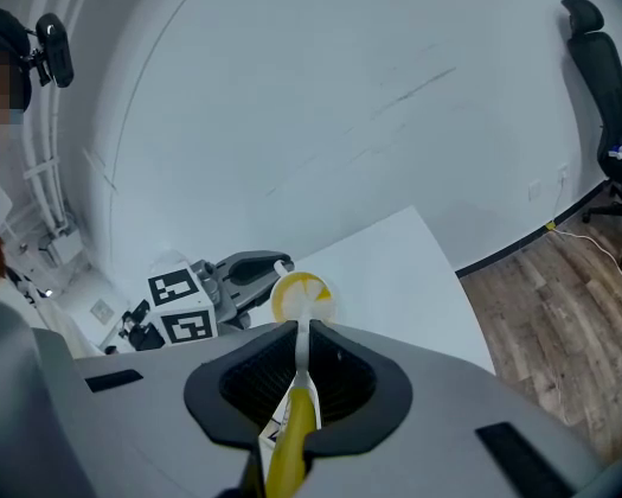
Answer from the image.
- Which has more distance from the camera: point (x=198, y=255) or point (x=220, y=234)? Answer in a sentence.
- Point (x=198, y=255) is the more distant one.
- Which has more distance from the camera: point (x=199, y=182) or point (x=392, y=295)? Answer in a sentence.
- Point (x=199, y=182) is the more distant one.
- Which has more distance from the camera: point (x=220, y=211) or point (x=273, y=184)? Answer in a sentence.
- Point (x=220, y=211) is the more distant one.
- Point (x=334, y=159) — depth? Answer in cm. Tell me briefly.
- Around 70.6 centimeters.
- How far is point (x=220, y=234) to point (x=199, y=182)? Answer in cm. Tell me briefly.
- Approximately 36.5 centimeters.
